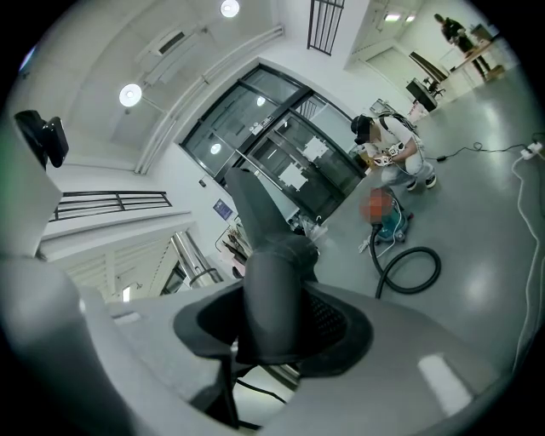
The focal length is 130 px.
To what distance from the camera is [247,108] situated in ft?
9.564

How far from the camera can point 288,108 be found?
106.18 inches

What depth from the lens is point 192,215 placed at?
300.8 centimetres

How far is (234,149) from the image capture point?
3065 millimetres

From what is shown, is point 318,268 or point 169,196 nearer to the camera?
point 318,268

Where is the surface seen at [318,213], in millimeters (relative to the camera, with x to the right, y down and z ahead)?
(1109, -108, 3008)

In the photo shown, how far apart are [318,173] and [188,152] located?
12.368ft

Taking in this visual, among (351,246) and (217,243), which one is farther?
(217,243)

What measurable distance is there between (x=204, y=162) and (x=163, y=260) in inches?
127.03

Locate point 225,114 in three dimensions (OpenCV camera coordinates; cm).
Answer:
(-138.0, -298.0, 298.6)

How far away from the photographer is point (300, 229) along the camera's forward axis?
3.140m

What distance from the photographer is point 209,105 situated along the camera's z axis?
2.820 meters

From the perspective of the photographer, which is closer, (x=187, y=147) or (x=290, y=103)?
(x=290, y=103)

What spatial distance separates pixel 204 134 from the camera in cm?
311.1

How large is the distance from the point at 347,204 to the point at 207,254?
357.4 centimetres

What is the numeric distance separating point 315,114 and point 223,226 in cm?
372.4

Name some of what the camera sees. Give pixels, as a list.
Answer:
- black hose (409, 272)
- floor nozzle (271, 282)

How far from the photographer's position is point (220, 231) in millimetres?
2946
